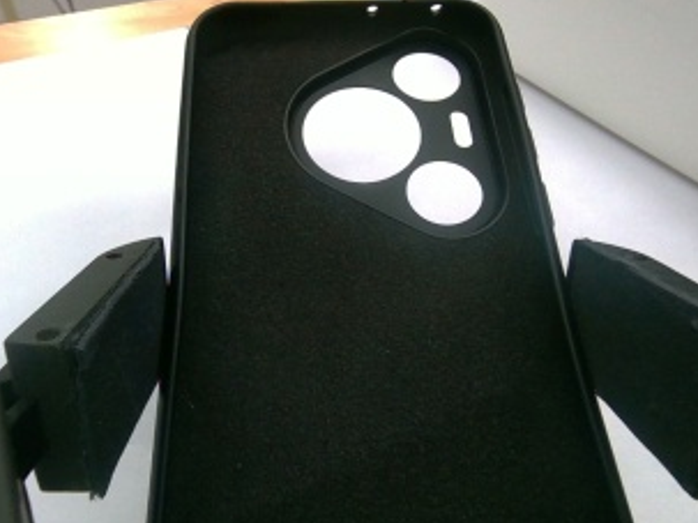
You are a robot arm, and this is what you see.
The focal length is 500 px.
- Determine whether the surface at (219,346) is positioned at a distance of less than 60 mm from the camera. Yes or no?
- no
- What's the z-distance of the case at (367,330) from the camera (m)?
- It's about 0.087 m away.
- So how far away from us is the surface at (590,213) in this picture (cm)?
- I'd estimate 26.0 cm.
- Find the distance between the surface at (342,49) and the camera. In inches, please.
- The surface at (342,49) sits about 4.7 in away.
